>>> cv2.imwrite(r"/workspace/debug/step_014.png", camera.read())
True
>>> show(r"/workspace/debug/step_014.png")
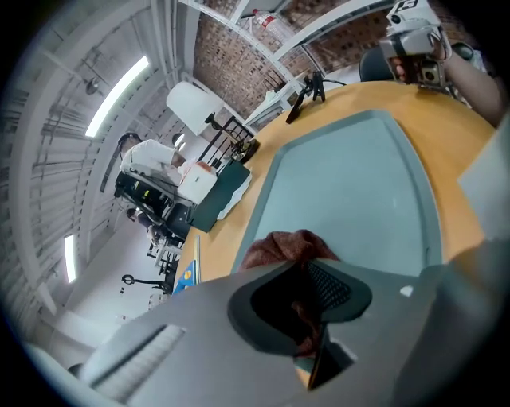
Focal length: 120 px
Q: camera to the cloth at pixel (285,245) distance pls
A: 11 centimetres
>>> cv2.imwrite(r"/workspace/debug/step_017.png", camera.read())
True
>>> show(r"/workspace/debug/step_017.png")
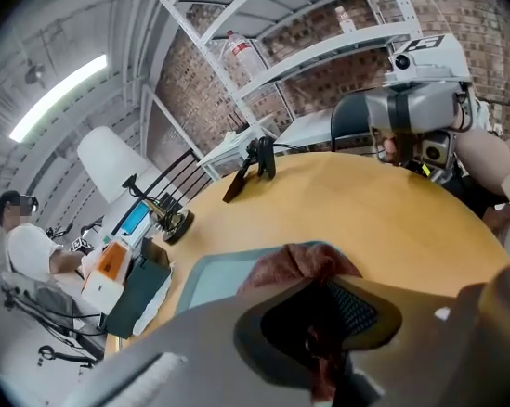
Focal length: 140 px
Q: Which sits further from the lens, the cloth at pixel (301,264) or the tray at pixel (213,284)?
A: the tray
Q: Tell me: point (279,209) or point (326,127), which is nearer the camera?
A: point (279,209)
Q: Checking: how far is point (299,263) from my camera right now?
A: 11 centimetres
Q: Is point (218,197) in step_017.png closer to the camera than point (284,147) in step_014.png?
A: no
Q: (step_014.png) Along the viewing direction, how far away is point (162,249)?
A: 167 centimetres
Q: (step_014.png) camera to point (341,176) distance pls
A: 14 centimetres
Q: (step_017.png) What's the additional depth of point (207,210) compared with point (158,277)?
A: 15 centimetres
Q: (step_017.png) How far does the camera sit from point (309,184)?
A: 24 centimetres
